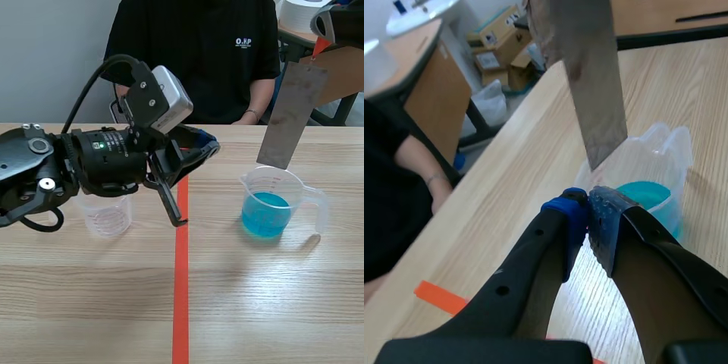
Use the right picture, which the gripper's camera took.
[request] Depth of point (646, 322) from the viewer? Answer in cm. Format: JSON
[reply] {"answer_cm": 8.7}
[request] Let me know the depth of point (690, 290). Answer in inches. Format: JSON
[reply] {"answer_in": 2.5}
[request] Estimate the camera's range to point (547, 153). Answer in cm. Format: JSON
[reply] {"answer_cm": 45.5}
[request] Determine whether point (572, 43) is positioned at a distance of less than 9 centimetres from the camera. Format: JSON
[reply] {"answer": false}
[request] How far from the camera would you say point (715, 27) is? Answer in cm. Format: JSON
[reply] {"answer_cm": 50.4}
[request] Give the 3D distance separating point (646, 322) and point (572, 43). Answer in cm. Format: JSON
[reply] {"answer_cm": 12.7}
